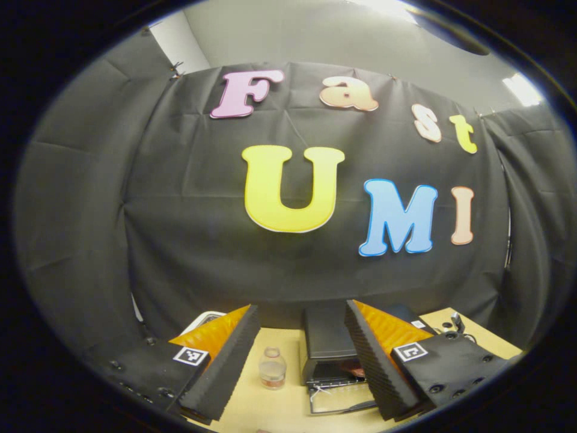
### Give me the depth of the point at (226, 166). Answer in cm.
65.0 cm

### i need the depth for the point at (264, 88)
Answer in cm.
67.2 cm

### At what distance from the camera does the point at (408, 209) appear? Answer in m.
0.638 m

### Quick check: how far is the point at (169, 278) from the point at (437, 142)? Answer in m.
1.368 m

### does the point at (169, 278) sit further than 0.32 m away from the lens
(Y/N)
Y

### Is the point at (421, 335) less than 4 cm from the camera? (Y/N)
N

